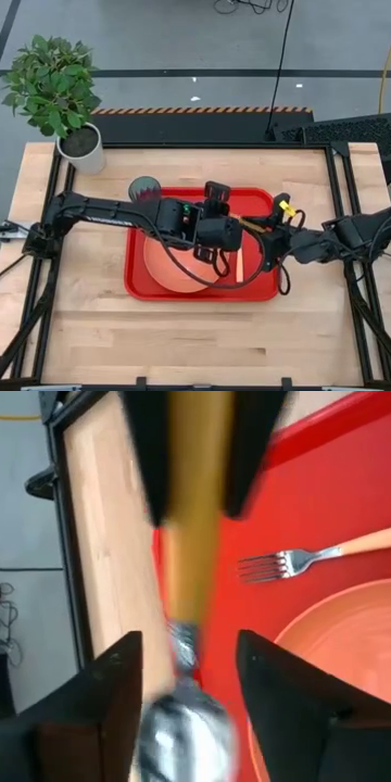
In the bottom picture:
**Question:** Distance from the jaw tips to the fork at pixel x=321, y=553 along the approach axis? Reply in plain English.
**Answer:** Measured along the approach axis, the fingertips are short of the fork at pixel x=321, y=553 by 0.186 m.

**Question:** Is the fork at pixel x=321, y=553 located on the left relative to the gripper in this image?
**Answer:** no

